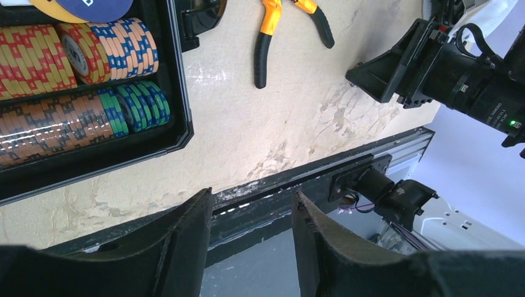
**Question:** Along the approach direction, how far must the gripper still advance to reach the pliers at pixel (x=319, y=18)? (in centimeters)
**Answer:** The pliers at pixel (x=319, y=18): 22.5 cm.

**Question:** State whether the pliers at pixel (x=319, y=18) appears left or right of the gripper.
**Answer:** Going by the photo, right.

